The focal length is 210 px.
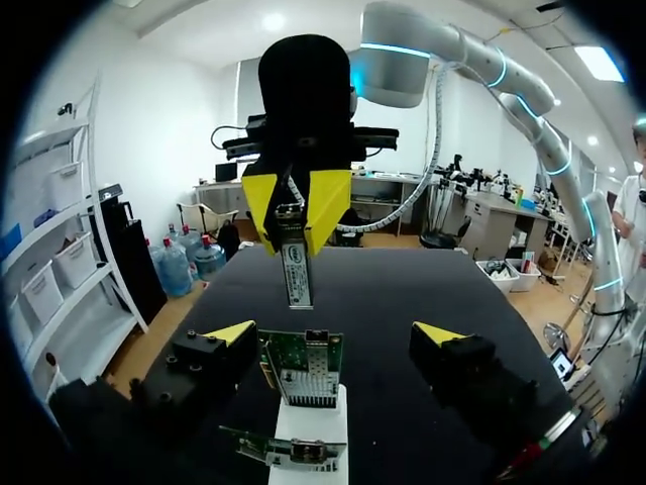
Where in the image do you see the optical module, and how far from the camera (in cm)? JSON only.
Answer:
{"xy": [297, 272], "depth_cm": 11.0}

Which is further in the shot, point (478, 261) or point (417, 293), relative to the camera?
point (478, 261)

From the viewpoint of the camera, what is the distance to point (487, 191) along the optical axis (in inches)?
86.33

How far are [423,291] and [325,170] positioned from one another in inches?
15.00

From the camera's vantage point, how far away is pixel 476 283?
0.434 m

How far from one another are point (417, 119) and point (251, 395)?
3.092m

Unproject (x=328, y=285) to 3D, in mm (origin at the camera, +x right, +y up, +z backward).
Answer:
(-9, -80, -440)

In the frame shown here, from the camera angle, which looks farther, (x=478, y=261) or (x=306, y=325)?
(x=478, y=261)

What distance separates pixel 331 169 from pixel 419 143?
293.1 centimetres

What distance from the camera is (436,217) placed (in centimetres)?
232.6

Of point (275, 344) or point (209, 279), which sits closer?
point (275, 344)

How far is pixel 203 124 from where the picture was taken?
210.6cm

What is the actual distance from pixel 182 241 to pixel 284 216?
1.903m

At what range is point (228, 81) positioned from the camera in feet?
7.088

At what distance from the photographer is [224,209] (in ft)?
9.734

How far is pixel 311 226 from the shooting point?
0.096 m

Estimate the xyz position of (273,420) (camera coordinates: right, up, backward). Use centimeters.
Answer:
(-7.0, -20.2, -17.9)

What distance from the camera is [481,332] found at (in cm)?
29.4
